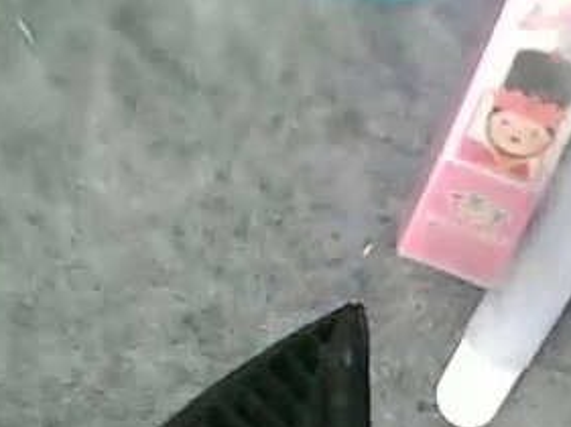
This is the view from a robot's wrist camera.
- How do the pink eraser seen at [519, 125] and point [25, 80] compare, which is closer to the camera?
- The pink eraser seen at [519, 125]
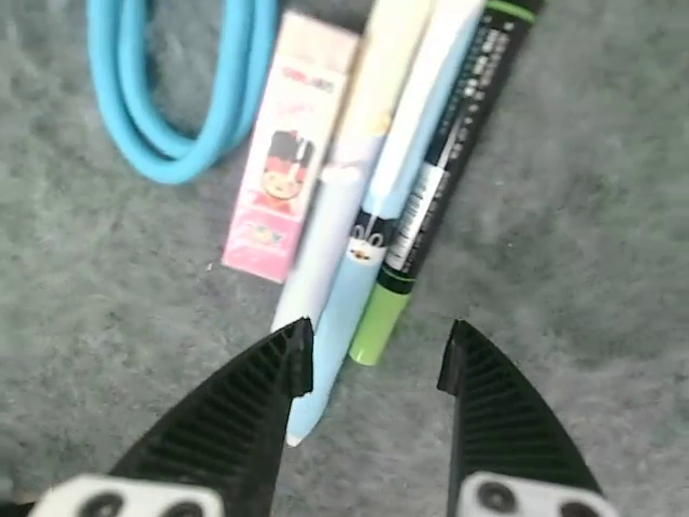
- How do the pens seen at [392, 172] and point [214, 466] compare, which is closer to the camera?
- Point [214, 466]
